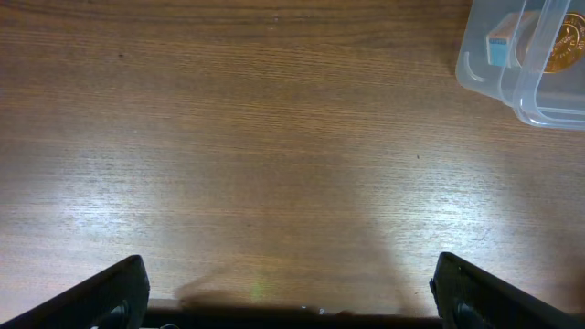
[request] Does the end effector need a leftward or rightward shift to align with the container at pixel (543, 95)?
[reply] Right.
[request] How far forward of the tool tip is the container, along the tool axis? [inches]
[reply] 7.5 inches.
